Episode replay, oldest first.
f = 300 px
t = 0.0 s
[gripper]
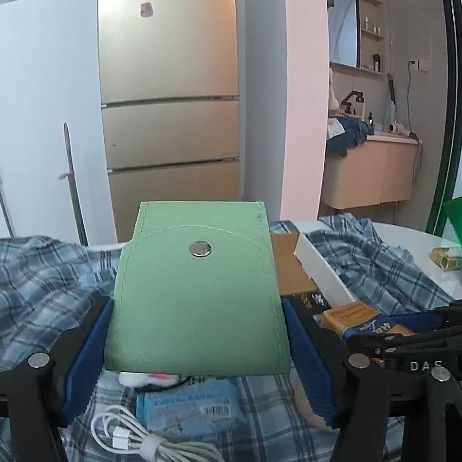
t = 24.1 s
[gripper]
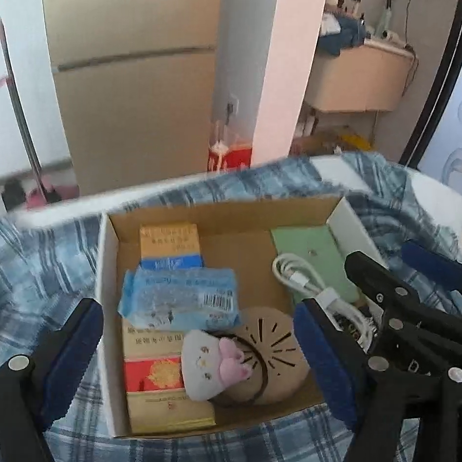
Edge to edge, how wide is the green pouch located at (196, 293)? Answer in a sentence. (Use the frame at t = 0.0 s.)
The true width of the green pouch located at (196, 293) is 6.7 cm.
